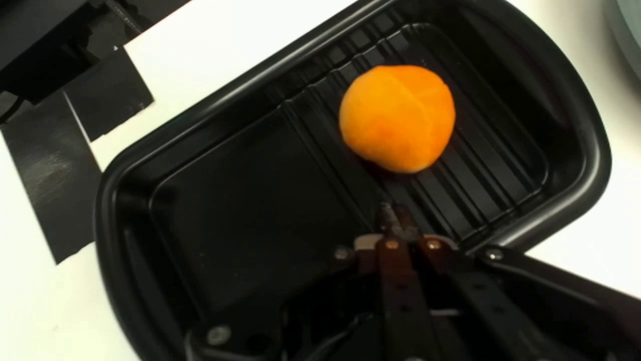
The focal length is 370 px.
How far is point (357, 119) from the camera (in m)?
0.172
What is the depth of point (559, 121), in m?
0.184
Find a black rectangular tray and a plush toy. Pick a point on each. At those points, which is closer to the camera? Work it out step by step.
Black rectangular tray: at (215, 215), depth: about 21.3 cm
Plush toy: at (398, 119), depth: about 16.8 cm
Comparison: 16.8 < 21.3
Closer: plush toy
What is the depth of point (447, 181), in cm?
20.1
